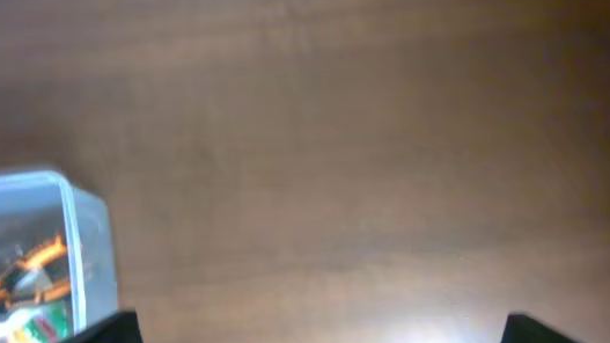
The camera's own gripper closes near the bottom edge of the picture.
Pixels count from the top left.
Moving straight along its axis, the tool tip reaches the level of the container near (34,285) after two hundred nineteen millimetres.
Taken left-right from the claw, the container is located two hundred seventy-eight millimetres left.
